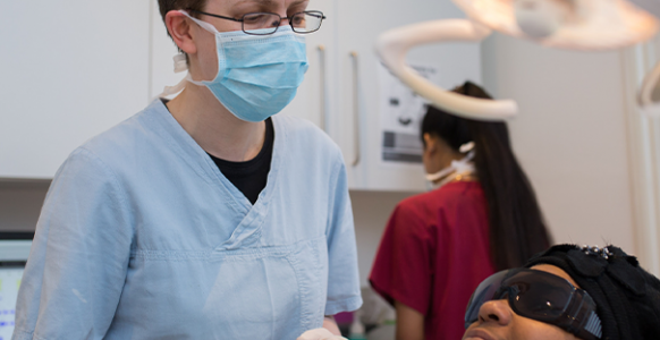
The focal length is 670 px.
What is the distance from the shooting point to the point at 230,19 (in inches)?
41.8

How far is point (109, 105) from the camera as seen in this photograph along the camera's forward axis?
1.75m

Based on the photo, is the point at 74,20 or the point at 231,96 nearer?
the point at 231,96

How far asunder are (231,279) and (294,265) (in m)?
0.13

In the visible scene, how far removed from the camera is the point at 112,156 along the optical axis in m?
1.04

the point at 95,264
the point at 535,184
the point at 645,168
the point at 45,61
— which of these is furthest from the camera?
the point at 535,184

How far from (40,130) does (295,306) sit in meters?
0.90

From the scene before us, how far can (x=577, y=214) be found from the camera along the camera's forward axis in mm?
2306

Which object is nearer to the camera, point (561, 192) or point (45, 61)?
point (45, 61)

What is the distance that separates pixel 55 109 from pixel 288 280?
0.89 m

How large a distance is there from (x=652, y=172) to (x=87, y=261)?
5.80 ft

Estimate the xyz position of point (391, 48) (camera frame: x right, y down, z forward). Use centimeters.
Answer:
(7, -14, 76)

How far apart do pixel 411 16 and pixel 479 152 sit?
0.69 meters

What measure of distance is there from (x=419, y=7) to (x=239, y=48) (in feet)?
4.64

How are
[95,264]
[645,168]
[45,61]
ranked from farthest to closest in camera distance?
[645,168]
[45,61]
[95,264]

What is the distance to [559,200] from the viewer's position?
2369mm

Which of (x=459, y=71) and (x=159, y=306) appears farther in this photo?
(x=459, y=71)

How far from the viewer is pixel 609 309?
1010 mm

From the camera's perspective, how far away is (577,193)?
2311mm

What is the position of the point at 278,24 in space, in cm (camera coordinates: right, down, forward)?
(-8, -24, 109)

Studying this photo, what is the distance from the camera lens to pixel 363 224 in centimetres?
256

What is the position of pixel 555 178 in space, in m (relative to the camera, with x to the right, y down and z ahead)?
(0.81, 0.03, 2.39)

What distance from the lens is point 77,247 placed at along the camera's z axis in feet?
3.19
